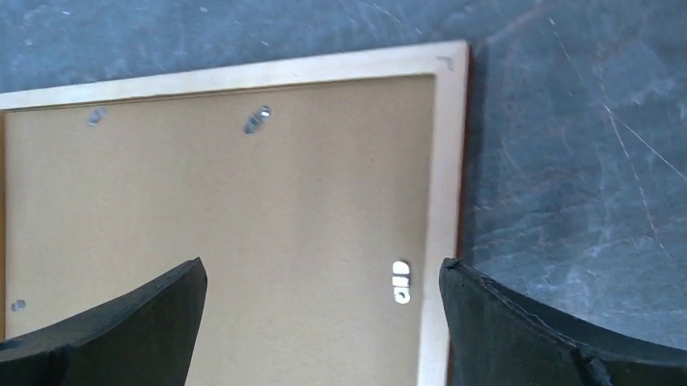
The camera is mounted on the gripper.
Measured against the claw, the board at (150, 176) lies left.
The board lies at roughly 32 cm from the camera.
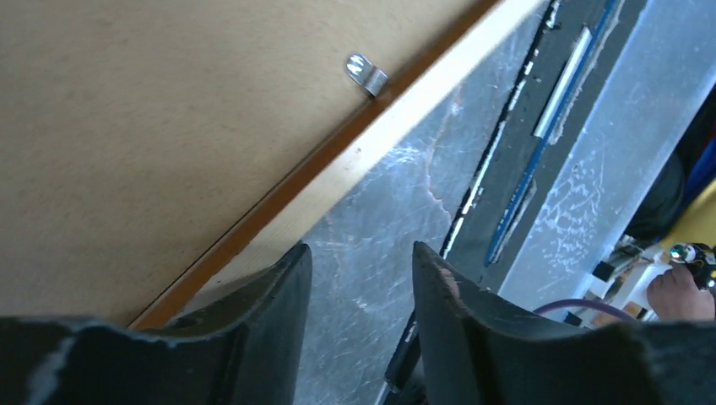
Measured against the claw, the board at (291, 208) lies left.
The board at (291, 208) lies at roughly 13 cm from the camera.
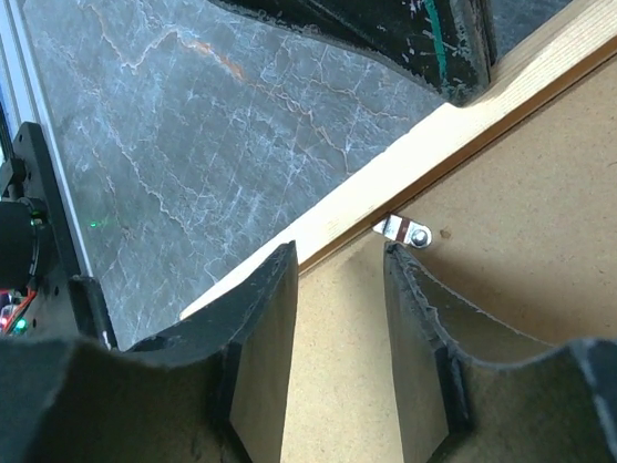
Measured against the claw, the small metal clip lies right.
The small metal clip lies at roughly 15 cm from the camera.
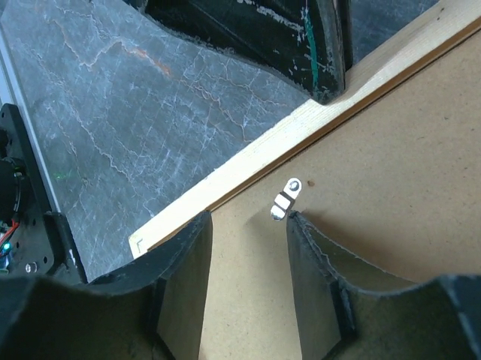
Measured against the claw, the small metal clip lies right.
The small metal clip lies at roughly 16 cm from the camera.
